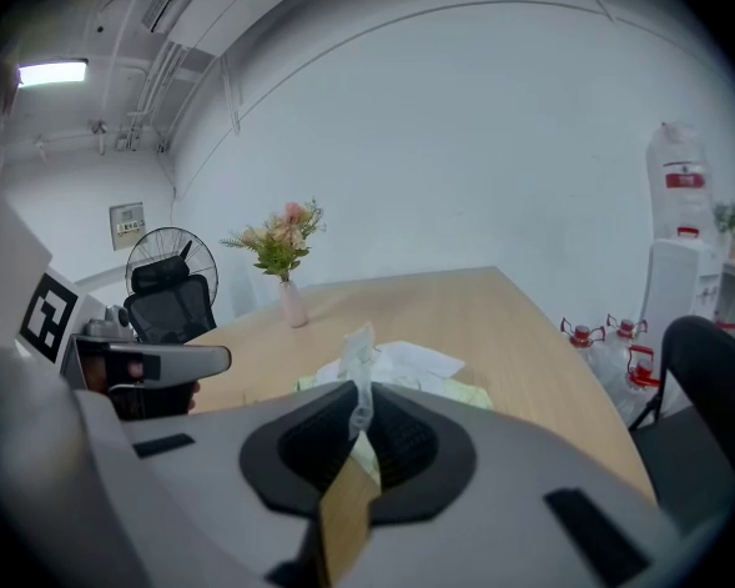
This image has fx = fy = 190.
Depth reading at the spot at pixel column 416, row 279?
Judging by eye, the spot at pixel column 416, row 279 is 706 mm from the camera.
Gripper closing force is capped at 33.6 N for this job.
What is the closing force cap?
The closing force is capped at 33.6 N.
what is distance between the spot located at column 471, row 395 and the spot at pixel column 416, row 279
The spot located at column 471, row 395 and the spot at pixel column 416, row 279 are 602 mm apart.
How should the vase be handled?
Grip gently and keep it upright.
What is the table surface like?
It is a light wood-coloured tabletop.
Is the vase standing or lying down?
The vase is standing upright.
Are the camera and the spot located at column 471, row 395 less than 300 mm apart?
Yes
